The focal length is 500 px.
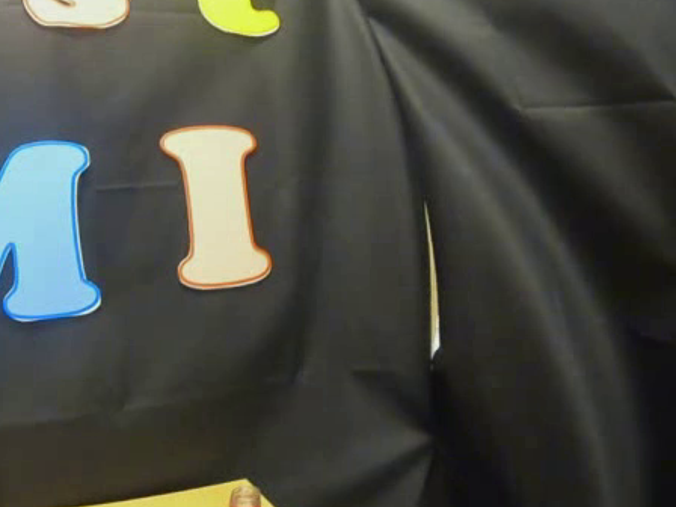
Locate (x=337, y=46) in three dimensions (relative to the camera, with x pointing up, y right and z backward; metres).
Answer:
(0.484, 0.048, -0.948)

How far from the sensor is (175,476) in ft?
2.242

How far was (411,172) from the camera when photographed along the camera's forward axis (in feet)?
3.114

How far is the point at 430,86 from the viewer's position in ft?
3.004

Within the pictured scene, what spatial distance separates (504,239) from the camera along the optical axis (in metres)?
0.819

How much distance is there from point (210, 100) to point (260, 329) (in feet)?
1.441

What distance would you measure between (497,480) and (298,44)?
963mm

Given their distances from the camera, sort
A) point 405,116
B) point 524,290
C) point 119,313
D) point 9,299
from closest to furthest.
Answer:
point 9,299 → point 119,313 → point 524,290 → point 405,116

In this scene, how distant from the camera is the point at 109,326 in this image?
0.633m

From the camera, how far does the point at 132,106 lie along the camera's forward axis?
2.230ft

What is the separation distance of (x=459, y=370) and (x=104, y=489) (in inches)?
26.07

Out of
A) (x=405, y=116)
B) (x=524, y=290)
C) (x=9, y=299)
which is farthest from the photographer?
(x=405, y=116)

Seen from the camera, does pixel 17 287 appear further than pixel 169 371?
No

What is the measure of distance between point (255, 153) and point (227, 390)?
44.8 centimetres

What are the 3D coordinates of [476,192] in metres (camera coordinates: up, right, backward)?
(0.128, 0.261, -0.859)

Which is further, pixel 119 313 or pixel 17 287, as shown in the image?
pixel 119 313

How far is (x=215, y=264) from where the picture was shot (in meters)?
0.741

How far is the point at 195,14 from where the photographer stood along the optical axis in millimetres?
772

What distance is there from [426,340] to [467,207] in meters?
0.286

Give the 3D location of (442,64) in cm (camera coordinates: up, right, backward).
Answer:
(41.5, 25.0, -89.0)

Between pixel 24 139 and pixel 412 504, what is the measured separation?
100.2 cm

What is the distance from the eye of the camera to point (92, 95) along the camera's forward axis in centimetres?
64.2

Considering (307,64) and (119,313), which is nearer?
(119,313)
